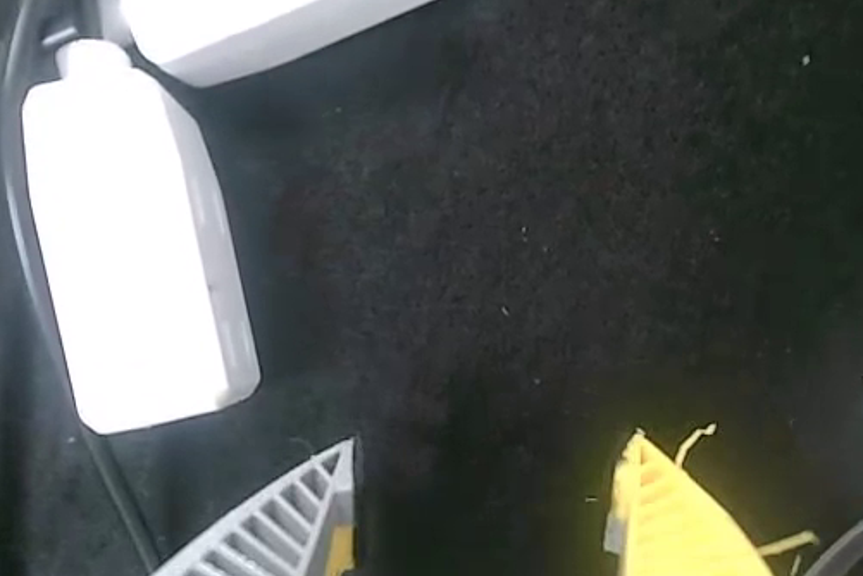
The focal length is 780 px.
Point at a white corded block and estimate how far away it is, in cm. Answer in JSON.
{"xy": [133, 281], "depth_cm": 10.9}
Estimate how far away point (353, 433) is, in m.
0.139
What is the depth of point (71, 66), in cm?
11.6
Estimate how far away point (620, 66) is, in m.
0.138
